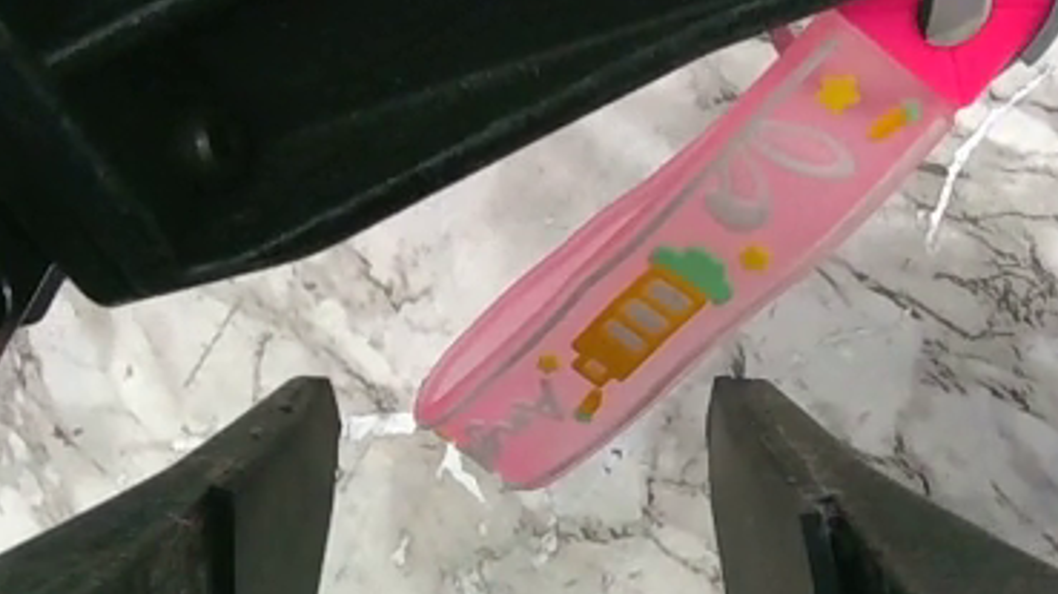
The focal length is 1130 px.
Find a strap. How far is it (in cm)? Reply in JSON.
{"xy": [807, 153], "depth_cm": 11.3}
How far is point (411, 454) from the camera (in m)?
0.286
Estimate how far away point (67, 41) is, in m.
0.086
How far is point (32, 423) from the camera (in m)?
0.367
